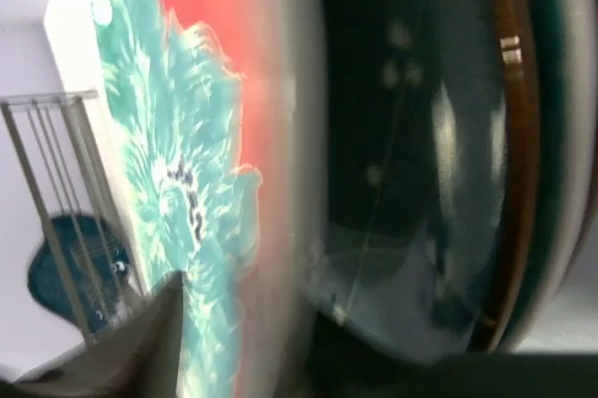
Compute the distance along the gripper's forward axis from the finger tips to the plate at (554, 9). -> 0.013 m
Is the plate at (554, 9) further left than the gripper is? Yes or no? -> no
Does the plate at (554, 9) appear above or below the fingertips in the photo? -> above
